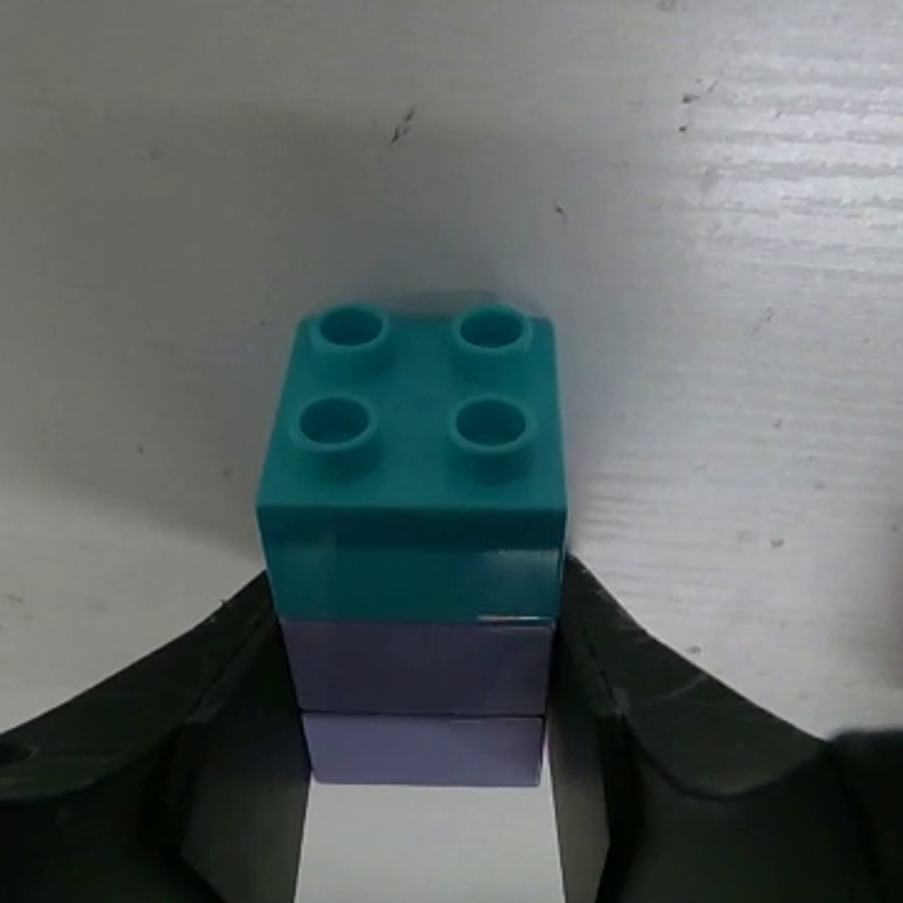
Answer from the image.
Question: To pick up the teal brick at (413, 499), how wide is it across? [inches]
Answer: About 1.2in across.

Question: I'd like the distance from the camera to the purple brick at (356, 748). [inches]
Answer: That's 5.1in.

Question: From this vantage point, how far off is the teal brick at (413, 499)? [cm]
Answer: Somewhere near 9.7cm.

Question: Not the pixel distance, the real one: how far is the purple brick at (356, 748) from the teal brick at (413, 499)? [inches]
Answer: approx 1.9in

